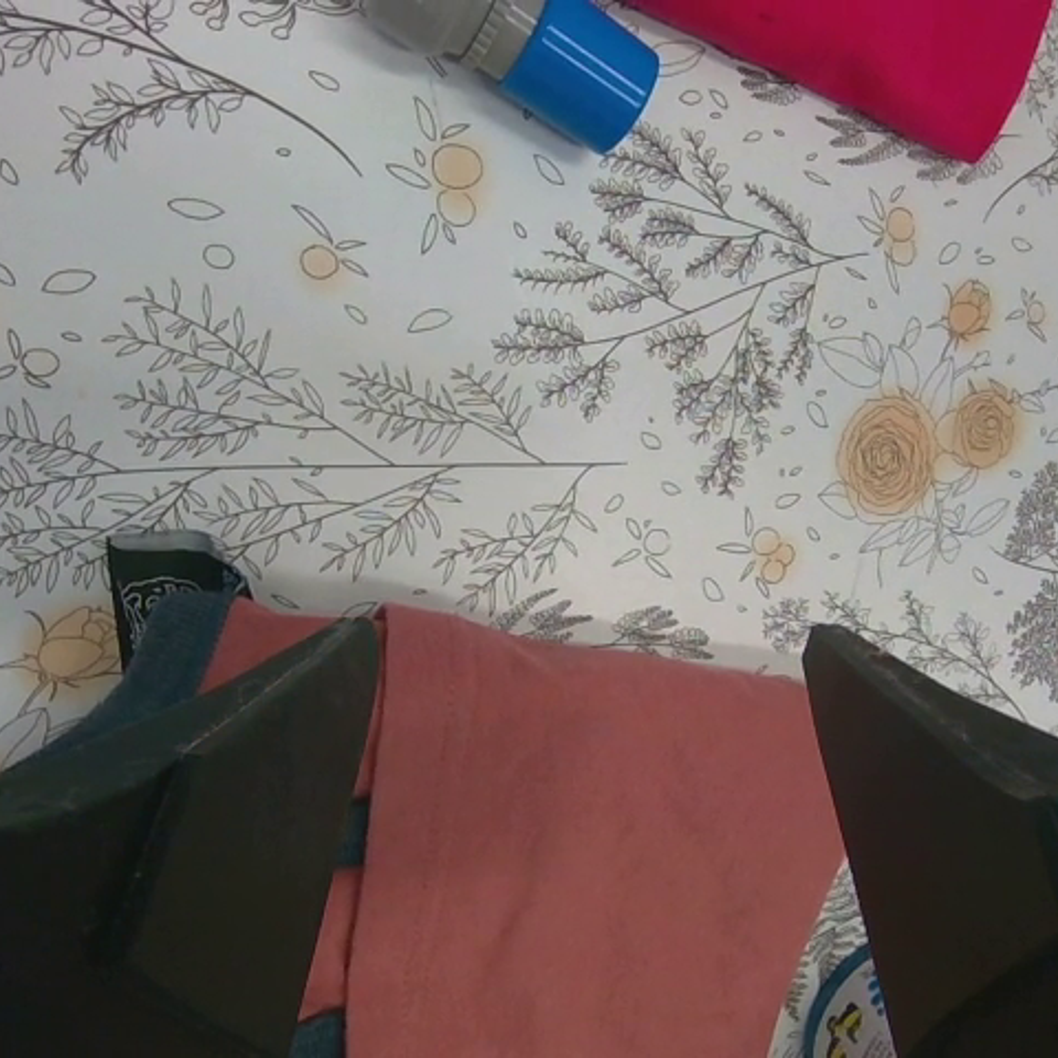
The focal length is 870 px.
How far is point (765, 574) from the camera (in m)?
0.267
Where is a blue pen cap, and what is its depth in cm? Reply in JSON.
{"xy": [583, 76], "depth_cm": 20.1}
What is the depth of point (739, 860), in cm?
25.0
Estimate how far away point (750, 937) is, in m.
0.258
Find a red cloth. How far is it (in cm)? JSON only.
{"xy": [602, 847], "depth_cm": 23.2}
